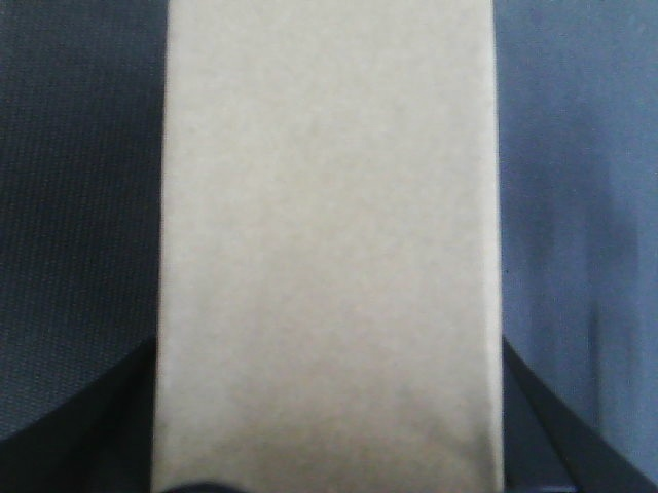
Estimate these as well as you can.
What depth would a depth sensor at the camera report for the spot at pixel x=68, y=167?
163 mm.
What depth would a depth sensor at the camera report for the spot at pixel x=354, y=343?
76 mm.
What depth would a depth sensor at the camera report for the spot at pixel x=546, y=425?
75 mm.
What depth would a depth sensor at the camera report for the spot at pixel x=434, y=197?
79 mm.
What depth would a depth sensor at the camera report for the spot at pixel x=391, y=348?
76 mm.
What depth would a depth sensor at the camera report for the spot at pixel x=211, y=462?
72 mm.
